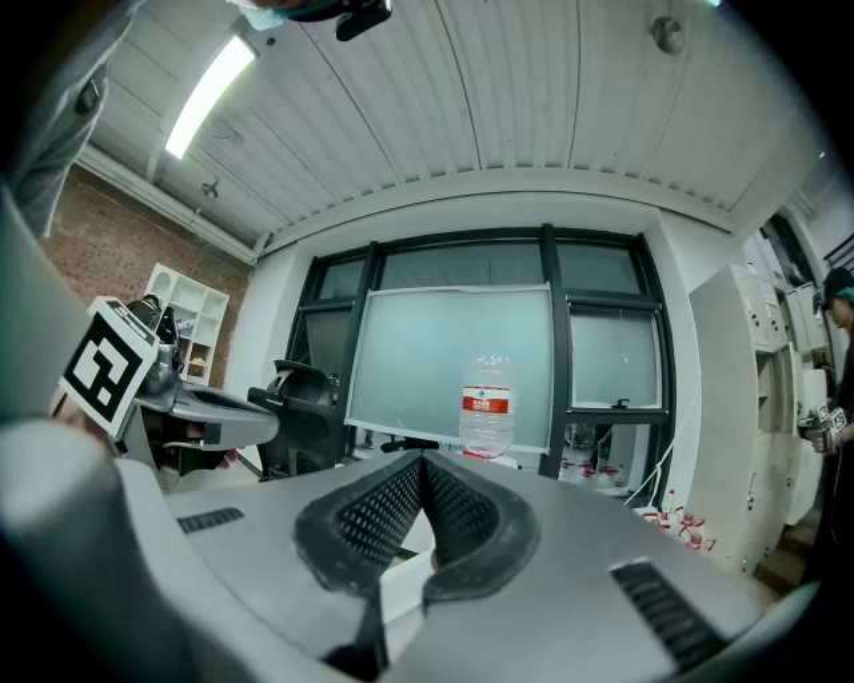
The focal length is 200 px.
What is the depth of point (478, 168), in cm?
126.5
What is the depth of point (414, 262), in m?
1.842
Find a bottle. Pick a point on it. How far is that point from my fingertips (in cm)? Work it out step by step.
Where the fingertips would meet: pixel (416, 442), depth ≈ 10.7 cm
Bottle: pixel (487, 414), depth ≈ 72.3 cm
Forward = object depth - fingertip depth = 72.3 - 10.7 = 61.6 cm
Right of the fingertips ≈ 23.0 cm
Down from the fingertips ≈ 19.6 cm
Straight-line distance = √(forward² + right² + down²) = √(61.6² + 23.0² + 19.6²) = 68.6 cm
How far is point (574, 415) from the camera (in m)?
1.079
